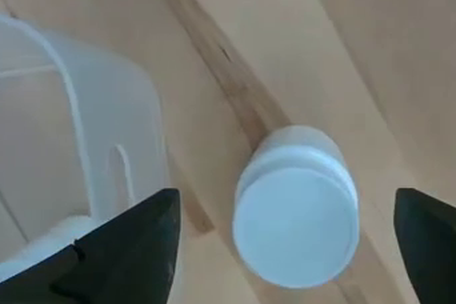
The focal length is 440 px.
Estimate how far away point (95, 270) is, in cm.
6.4
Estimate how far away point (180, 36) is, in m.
0.198
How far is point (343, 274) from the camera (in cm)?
21.1
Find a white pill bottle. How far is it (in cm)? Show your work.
Position in the image: (296, 220)
Endpoints: (235, 207), (359, 207)
Apparent size = 359 − 235 = 124 px
Physical size ≈ 3.7 cm
Distance from the camera = focal length × physical size / apparent size = 440 × 3.7 / 124 = 13.1 cm
